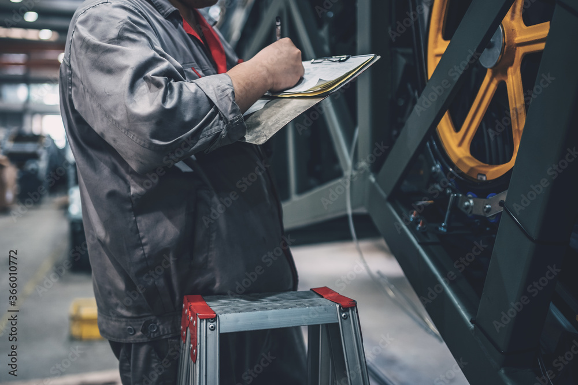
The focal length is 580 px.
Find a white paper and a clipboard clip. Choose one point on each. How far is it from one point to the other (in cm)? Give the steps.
White paper: pixel (326, 72), depth ≈ 105.9 cm
Clipboard clip: pixel (331, 59), depth ≈ 112.6 cm
Gap across the image ≈ 4.2 cm
Depth gap = 112.6 - 105.9 = 6.7 cm
Total distance = √(gap across the image² + depth gap²) = √(4.2² + 6.7²) = 7.9 cm
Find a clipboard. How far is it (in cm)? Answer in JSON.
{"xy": [288, 111], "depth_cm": 96.0}
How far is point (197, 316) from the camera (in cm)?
88.9
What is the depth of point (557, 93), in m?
0.857
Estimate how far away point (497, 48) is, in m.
1.095
